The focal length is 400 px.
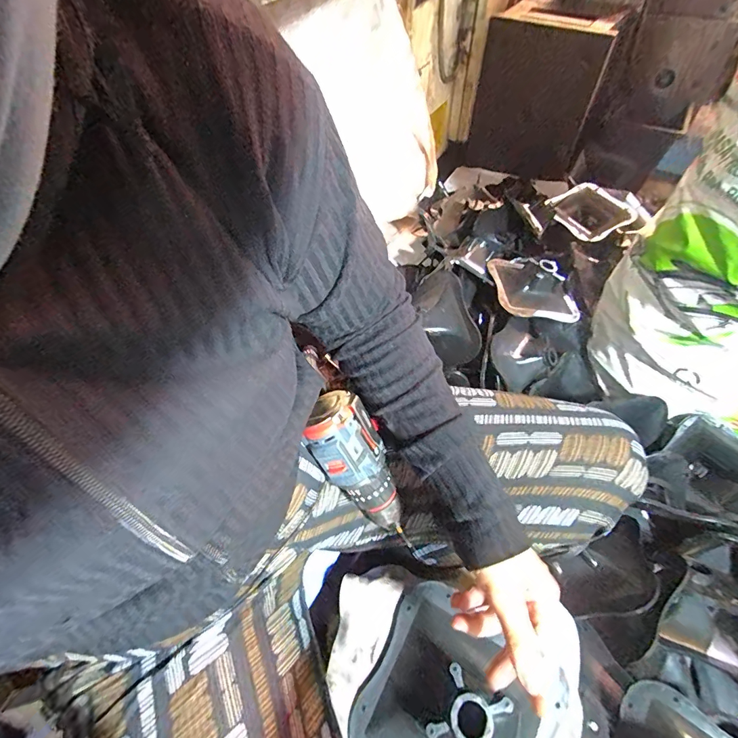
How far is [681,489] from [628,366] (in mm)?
245

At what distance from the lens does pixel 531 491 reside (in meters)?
0.391

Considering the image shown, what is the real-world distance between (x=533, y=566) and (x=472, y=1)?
1.557 metres

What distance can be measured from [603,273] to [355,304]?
33.66 inches

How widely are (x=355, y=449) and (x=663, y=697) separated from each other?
1.595 feet

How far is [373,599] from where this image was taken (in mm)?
475

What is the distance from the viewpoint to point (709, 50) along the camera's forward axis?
150.6 centimetres

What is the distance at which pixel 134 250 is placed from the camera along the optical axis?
0.508 feet

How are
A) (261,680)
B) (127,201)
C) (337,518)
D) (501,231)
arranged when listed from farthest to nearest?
(501,231), (337,518), (261,680), (127,201)

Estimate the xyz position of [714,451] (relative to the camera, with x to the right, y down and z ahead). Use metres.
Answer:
(0.655, 0.157, 0.756)

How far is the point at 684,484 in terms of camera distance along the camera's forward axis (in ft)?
2.096

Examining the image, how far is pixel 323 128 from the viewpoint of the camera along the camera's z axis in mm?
202

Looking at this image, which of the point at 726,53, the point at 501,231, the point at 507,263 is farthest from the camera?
the point at 726,53

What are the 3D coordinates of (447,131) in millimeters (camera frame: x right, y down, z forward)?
(291, -876, 1471)

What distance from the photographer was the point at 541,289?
0.846m

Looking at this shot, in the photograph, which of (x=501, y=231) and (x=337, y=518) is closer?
(x=337, y=518)

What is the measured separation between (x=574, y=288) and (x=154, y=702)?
1.044 meters

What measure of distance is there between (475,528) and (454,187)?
1415 mm

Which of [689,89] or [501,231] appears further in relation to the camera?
[689,89]

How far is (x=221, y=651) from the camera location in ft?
1.137

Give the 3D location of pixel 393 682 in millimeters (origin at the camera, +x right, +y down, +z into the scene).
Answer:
(26, 336, 428)

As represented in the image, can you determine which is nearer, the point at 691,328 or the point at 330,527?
the point at 330,527

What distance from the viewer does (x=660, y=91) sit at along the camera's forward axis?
4.526 ft
